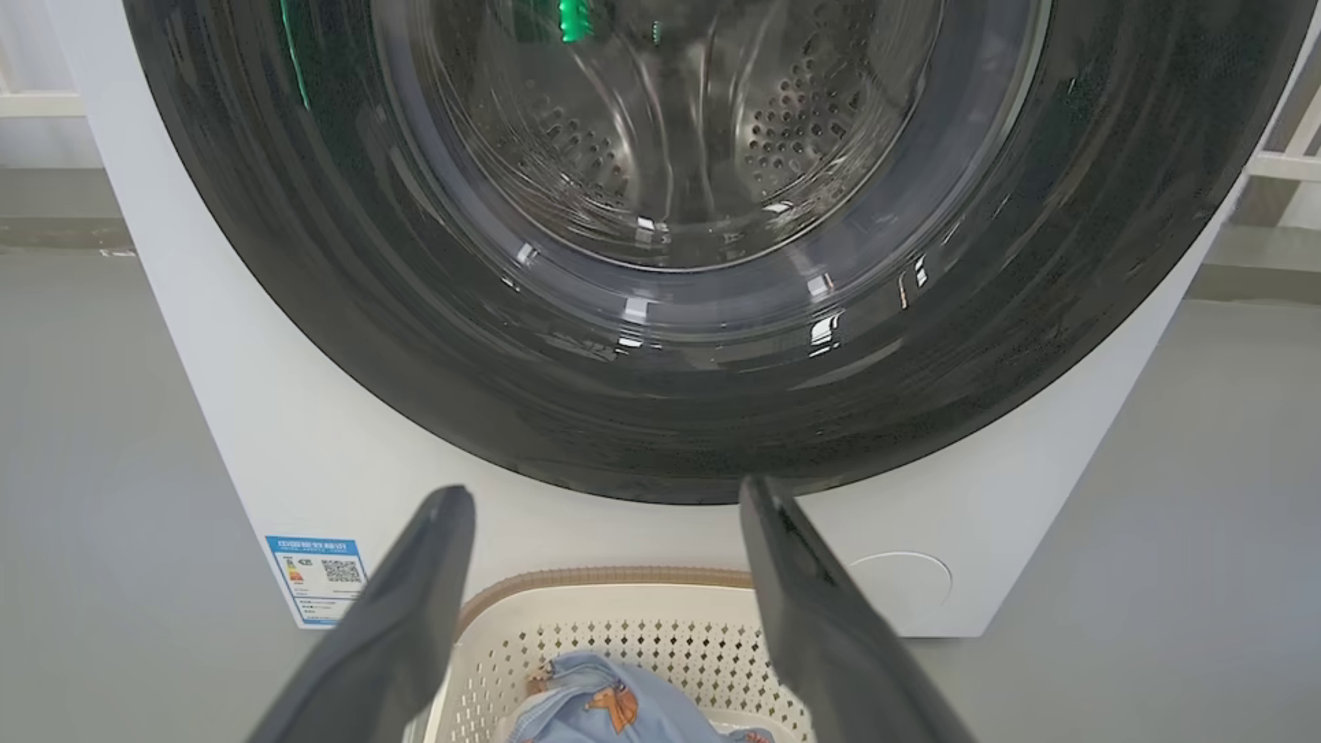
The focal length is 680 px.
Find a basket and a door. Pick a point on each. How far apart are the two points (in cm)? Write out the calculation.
Basket: at (600, 600), depth ≈ 46.3 cm
Door: at (709, 409), depth ≈ 37.0 cm
Offset across the image ≈ 14.7 cm
Depth offset = 46.3 - 37.0 = 9.3 cm
Straight-line distance = √(offset across the image² + depth offset²) = √(14.7² + 9.3²) = 17.4 cm
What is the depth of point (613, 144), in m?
0.360
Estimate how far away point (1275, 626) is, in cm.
58.0
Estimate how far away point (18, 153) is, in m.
1.047
